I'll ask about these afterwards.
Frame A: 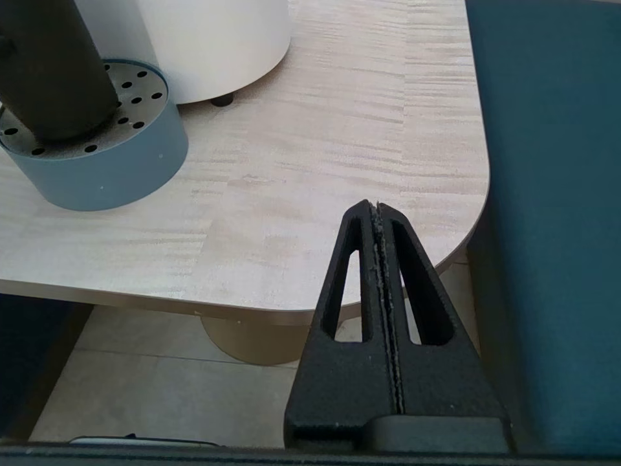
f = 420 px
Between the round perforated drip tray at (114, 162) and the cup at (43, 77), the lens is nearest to the cup.
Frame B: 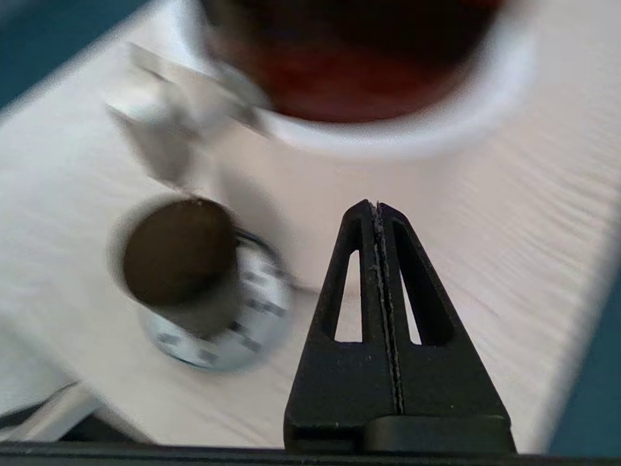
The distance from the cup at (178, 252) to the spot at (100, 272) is 206 millimeters.
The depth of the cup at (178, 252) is 257 millimeters.
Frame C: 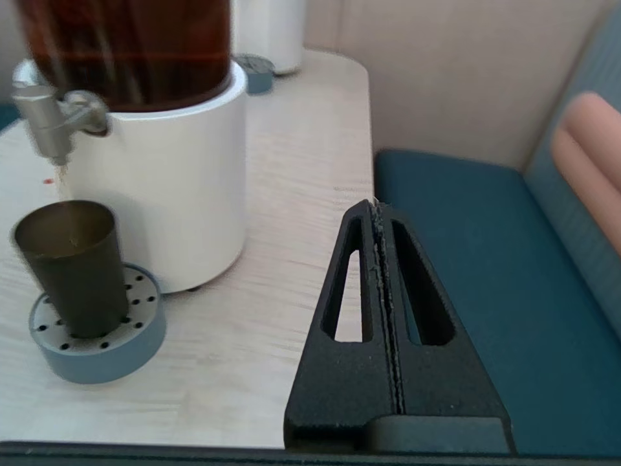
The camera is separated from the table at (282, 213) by 658 millimeters.
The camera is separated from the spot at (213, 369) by 449 millimeters.
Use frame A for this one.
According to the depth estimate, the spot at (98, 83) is 281 millimeters from the camera.
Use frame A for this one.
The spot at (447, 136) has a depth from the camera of 351 millimeters.
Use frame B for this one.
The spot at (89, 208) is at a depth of 451 millimeters.
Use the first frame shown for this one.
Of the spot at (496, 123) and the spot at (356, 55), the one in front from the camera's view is the spot at (356, 55).
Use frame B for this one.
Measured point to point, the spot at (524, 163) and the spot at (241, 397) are 407 millimeters apart.
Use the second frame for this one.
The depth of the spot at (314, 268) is 422 millimeters.
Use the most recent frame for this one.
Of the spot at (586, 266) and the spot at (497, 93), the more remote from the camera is the spot at (497, 93).
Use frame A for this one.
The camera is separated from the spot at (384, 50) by 435 millimeters.
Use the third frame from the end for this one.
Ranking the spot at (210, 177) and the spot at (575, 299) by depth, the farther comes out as the spot at (575, 299).
